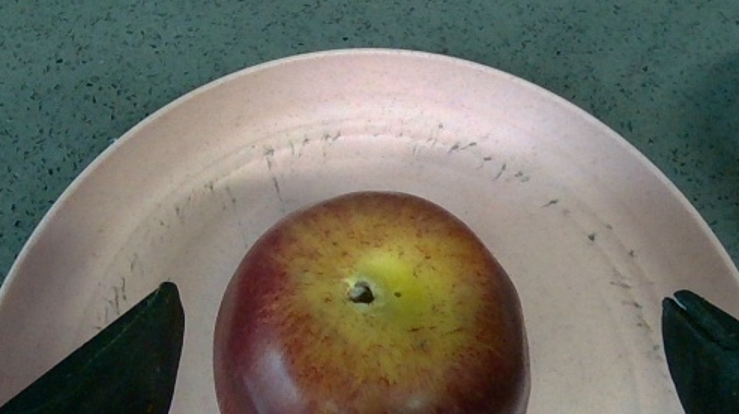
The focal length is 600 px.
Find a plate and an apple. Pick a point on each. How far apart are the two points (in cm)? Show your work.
Plate: at (597, 237), depth ≈ 20.8 cm
Apple: at (373, 347), depth ≈ 11.5 cm
Difference in the image plane ≈ 8.0 cm
Depth difference = 20.8 - 11.5 = 9.3 cm
Distance = sqrt(difference in the image plane^2 + depth difference^2) = sqrt(8.0^2 + 9.3^2) = 12.3 cm
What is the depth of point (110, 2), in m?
0.26
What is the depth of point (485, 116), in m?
0.22
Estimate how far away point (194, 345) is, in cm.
18.5
